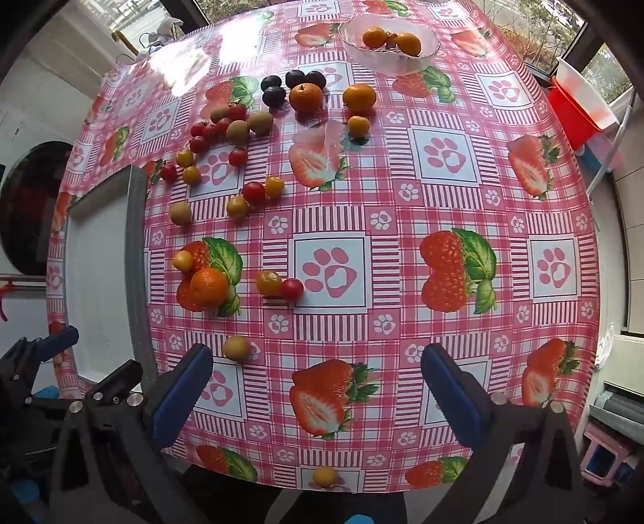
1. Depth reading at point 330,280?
224 millimetres
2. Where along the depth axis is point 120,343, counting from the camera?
259 millimetres
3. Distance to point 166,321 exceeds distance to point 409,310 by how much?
37 millimetres
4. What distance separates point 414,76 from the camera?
226 millimetres
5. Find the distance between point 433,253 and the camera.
214 millimetres
